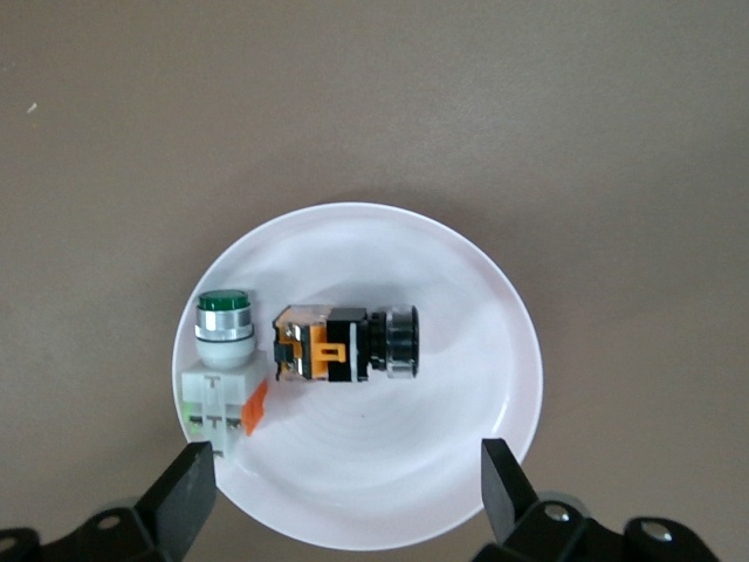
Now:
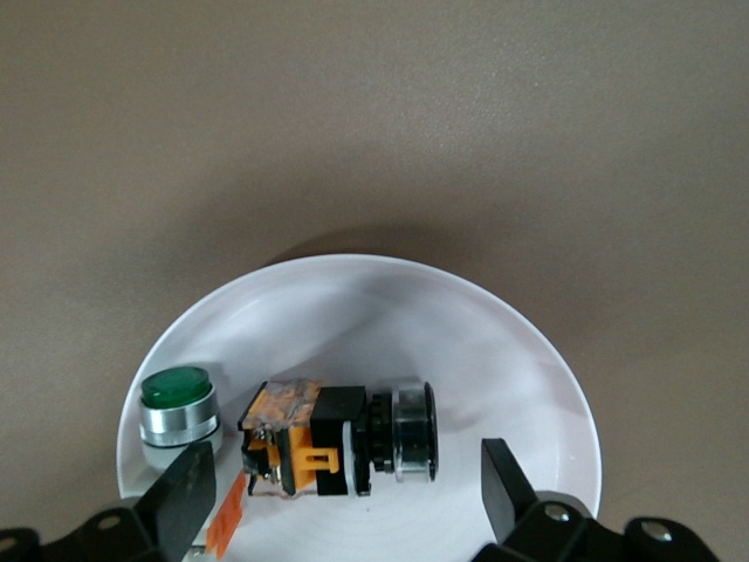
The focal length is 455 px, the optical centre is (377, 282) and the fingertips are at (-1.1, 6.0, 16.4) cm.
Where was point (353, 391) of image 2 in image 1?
[357, 309]
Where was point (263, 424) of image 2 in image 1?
[291, 324]
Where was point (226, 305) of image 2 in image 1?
[263, 242]
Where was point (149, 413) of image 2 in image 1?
[204, 315]
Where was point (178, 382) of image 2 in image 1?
[226, 295]
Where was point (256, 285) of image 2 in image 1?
[288, 227]
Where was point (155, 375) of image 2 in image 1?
[207, 292]
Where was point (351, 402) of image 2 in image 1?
[356, 313]
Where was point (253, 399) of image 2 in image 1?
[282, 312]
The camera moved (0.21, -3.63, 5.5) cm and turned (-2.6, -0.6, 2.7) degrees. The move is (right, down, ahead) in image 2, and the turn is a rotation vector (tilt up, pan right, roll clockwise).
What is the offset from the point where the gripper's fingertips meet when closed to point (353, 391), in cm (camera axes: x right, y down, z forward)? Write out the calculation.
Same point in image 1: (357, 309)
Lens distortion: small
Corrected for the turn = (357, 309) rotated by (2.6, 0.6, -2.7) degrees = (363, 289)
Parallax in y = 289 − 391 = -102 px
Pixels from centre = 289 − 282 = 7 px
Depth = (focal length × move down − pixels from centre × move ahead) ÷ parallax = (455 × (-3.63) − 7 × 5.5) ÷ (-102) = (-1651.65 − 38.5) ÷ (-102) = -1690.15 ÷ (-102) = 16.6 cm
Right of the camera = (x − centre x) × depth ÷ focal length = (353 − 377) × 16.6 ÷ 455 = -0.9 cm
Down from the camera = (y − centre y) × depth ÷ focal length = (391 − 282) × 16.6 ÷ 455 = 4.0 cm
Offset = (right, down, depth) − fingertips = (-0.9, 4.0, 16.6) − (-1.1, 6.0, 16.4) = (0.2, -2.0, 0.2) cm
Is that point where the fingertips would close? no
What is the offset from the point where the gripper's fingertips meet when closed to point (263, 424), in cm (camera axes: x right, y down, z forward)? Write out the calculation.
Same point in image 1: (291, 324)
Lens distortion: small
Corrected for the turn = (291, 324) rotated by (2.6, 0.6, -2.7) degrees = (298, 307)
Parallax in y = 307 − 424 = -117 px
Pixels from centre = 307 − 282 = 25 px
Depth = (focal length × move down − pixels from centre × move ahead) ÷ parallax = (455 × (-3.63) − 25 × 5.5) ÷ (-117) = (-1651.65 − 137.5) ÷ (-117) = -1789.15 ÷ (-117) = 15.3 cm
Right of the camera = (x − centre x) × depth ÷ focal length = (263 − 377) × 15.3 ÷ 455 = -3.8 cm
Down from the camera = (y − centre y) × depth ÷ focal length = (424 − 282) × 15.3 ÷ 455 = 4.8 cm
Offset = (right, down, depth) − fingertips = (-3.8, 4.8, 15.3) − (-1.1, 6.0, 16.4) = (-2.7, -1.2, -1.1) cm
Is that point where the fingertips would close? maybe
